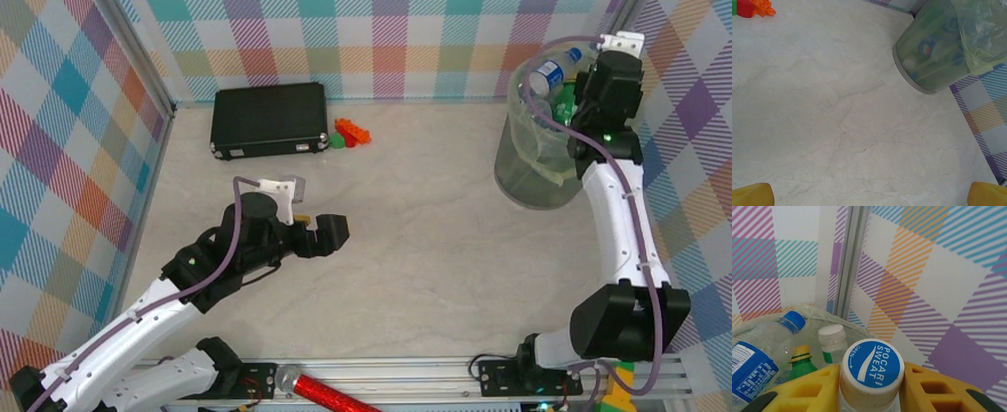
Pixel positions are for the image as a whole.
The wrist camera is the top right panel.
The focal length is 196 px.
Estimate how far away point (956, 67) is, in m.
0.49
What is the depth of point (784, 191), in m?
0.29
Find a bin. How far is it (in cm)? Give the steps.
Pixel: (931, 74)
Endpoints: (918, 11), (938, 91)
Size in pixels = √((938 − 918)² + (91 − 11)²) = 82 px
True size ≈ 23.0 cm
Depth = focal length × true size ÷ size in pixels = 196 × 23.0 ÷ 82 = 55.0 cm
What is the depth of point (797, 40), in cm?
41.7
